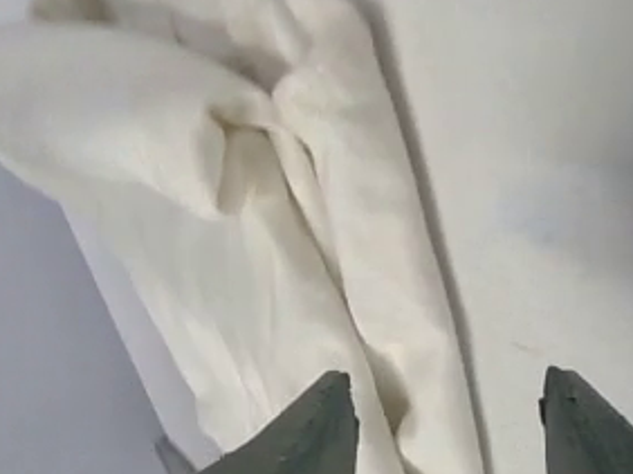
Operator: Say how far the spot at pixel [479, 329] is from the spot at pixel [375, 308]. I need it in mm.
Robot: 31 mm
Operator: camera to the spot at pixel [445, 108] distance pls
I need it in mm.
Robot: 192 mm
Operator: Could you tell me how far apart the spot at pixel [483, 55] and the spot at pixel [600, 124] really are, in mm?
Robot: 32 mm
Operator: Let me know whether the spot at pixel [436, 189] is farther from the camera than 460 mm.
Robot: no
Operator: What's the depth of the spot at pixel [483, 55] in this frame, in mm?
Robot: 173 mm
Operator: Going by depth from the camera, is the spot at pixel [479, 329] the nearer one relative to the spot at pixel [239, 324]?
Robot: yes
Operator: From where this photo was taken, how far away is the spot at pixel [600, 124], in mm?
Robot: 151 mm
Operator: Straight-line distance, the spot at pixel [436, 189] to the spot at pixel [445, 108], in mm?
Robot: 24 mm
